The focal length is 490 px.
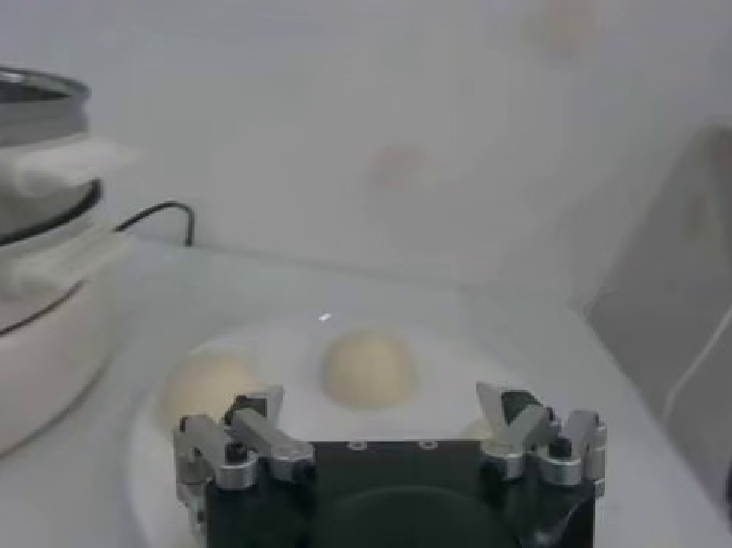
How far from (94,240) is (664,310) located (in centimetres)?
66.6

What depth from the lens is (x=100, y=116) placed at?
59.3 centimetres

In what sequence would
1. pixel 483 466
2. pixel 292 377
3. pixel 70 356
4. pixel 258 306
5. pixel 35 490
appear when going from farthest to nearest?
pixel 258 306, pixel 292 377, pixel 70 356, pixel 35 490, pixel 483 466

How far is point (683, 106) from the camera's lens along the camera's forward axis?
1.840ft

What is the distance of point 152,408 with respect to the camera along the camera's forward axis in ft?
1.171

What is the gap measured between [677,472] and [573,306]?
284 millimetres

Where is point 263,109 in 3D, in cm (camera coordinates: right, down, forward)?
(-12.2, -19.5, 58.3)

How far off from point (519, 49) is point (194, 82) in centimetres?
37.3

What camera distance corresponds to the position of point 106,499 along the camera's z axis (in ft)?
0.990

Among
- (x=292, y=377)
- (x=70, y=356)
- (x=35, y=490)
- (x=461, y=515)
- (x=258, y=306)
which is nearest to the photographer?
(x=461, y=515)

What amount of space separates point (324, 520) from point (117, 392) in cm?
32.7

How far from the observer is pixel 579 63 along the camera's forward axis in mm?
549

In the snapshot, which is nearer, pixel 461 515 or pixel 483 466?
pixel 461 515

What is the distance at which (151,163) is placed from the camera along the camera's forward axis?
2.007 feet

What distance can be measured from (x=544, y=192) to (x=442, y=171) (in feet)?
0.422

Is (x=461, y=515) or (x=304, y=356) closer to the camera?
(x=461, y=515)

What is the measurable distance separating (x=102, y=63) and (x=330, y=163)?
0.290 m

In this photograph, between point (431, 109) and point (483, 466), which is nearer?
point (483, 466)

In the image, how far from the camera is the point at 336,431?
38.1cm

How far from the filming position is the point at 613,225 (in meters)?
0.613

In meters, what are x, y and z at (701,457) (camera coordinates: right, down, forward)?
(0.492, 0.270, 0.715)

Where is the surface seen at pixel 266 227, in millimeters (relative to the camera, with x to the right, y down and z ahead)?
(-129, -60, 634)

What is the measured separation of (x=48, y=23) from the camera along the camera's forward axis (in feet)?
1.831
